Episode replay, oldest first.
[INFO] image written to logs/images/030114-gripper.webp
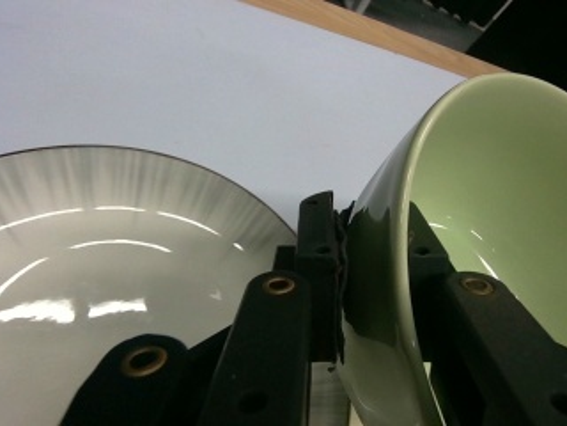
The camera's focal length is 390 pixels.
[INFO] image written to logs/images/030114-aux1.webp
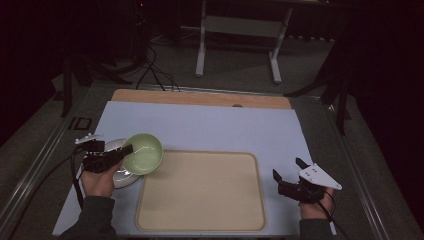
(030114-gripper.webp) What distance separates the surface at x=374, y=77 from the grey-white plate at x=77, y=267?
30.9 cm
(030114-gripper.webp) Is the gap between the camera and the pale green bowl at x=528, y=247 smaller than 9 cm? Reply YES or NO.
NO
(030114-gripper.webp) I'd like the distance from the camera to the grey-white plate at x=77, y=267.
17.3 cm
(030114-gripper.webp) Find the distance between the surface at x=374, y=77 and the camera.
37.1 cm
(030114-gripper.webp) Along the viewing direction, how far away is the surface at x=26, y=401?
14.5 cm
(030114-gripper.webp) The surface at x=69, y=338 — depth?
15.9 cm
